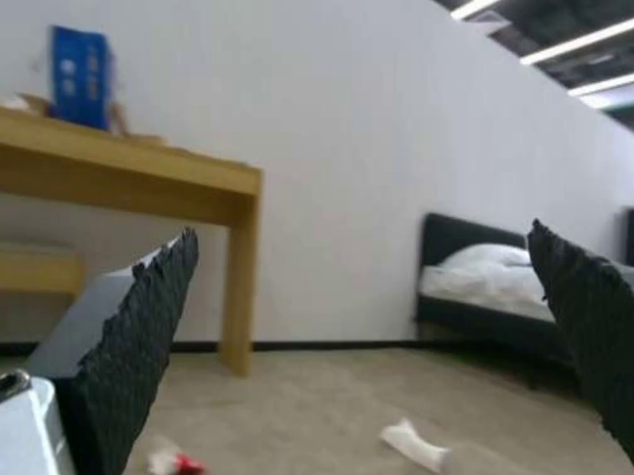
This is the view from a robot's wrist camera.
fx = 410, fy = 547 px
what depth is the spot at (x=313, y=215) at 2723 millimetres
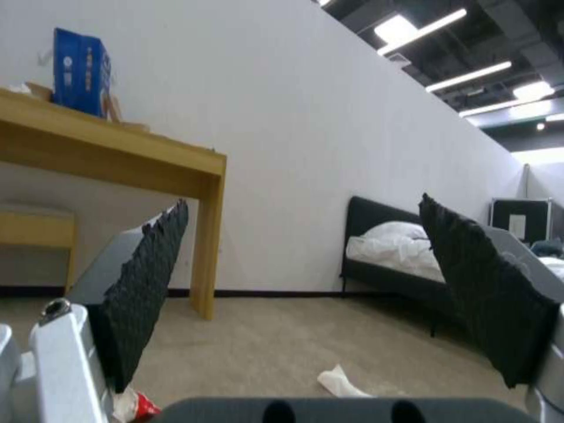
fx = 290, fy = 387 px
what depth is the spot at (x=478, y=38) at 5964 millimetres
